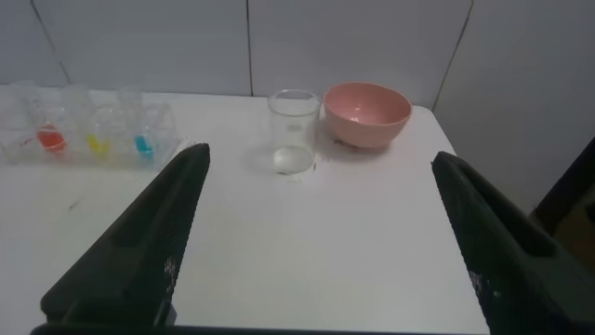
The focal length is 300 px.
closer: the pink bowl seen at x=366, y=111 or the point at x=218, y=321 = point at x=218, y=321
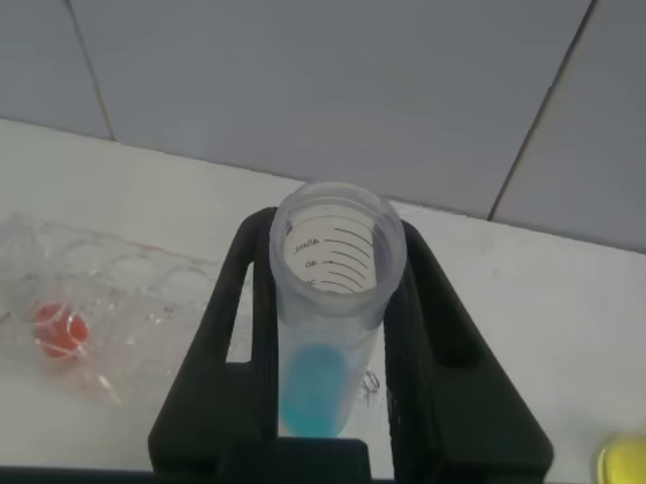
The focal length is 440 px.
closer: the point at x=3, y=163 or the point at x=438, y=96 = point at x=438, y=96
